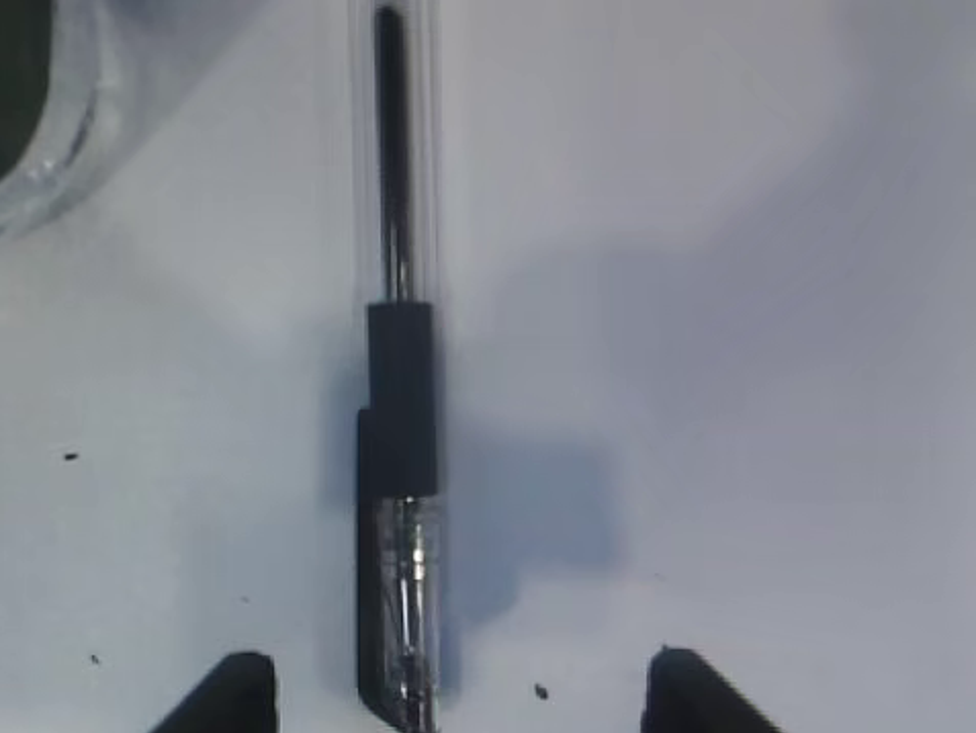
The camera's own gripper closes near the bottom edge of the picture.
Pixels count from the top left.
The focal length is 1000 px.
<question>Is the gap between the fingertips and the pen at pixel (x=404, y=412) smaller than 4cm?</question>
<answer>no</answer>
